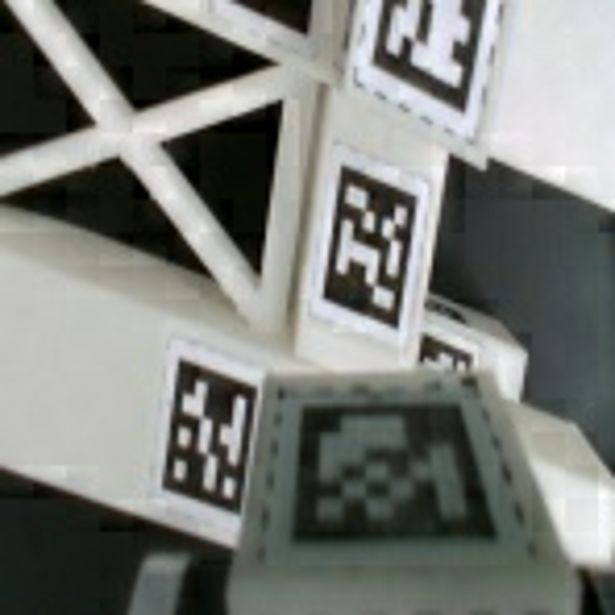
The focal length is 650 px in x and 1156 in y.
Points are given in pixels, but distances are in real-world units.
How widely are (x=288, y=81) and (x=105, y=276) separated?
54 mm

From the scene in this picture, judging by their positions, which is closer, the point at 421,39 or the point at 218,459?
the point at 421,39

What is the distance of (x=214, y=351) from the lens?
0.167 metres

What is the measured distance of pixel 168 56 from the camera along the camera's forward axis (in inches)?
9.82

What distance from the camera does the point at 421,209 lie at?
164 millimetres

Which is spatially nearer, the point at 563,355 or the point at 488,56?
the point at 488,56

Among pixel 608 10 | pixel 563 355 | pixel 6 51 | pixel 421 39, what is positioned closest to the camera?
pixel 421 39

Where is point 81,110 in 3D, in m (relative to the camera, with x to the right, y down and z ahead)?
(-0.085, -0.042, 0.251)

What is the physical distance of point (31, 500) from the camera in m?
0.270

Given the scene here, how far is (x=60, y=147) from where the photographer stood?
0.550 ft

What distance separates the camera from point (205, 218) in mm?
177

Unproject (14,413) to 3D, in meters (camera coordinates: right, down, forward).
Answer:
(-0.071, 0.014, 0.166)

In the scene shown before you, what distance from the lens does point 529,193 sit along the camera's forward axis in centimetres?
26.3

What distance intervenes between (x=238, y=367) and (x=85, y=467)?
0.040 meters

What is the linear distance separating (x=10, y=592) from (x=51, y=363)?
0.446 feet

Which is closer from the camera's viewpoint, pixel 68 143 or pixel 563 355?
pixel 68 143

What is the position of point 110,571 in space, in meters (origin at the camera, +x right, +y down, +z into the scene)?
(-0.080, 0.060, 0.275)

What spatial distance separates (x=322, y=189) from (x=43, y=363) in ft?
0.236

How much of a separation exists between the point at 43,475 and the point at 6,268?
0.030 meters

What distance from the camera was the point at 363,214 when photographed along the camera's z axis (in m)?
0.164

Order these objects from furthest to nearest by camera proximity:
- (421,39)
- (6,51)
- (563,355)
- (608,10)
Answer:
(563,355) > (6,51) > (608,10) > (421,39)

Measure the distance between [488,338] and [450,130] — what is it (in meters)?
0.121

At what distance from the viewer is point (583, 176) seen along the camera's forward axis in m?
0.164
